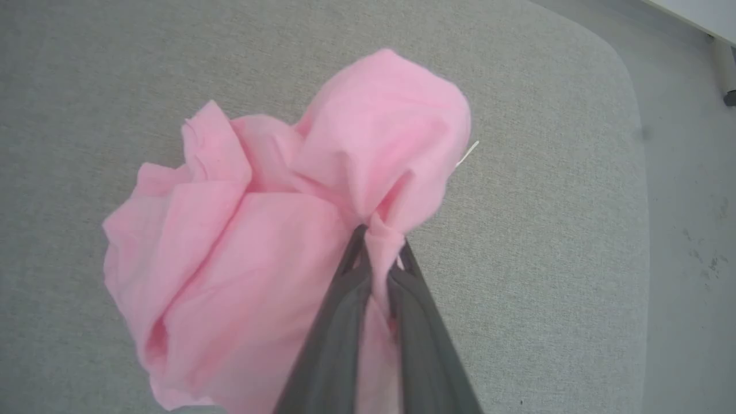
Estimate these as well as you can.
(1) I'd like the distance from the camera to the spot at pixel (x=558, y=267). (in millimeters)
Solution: 222
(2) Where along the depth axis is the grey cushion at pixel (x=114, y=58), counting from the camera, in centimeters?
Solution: 19.6
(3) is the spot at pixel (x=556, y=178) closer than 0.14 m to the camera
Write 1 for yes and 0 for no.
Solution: 0
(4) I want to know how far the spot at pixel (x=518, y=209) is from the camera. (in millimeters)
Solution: 227
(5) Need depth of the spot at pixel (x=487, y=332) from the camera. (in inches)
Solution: 7.9
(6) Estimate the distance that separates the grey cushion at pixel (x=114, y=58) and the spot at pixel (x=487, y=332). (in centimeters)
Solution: 33.3
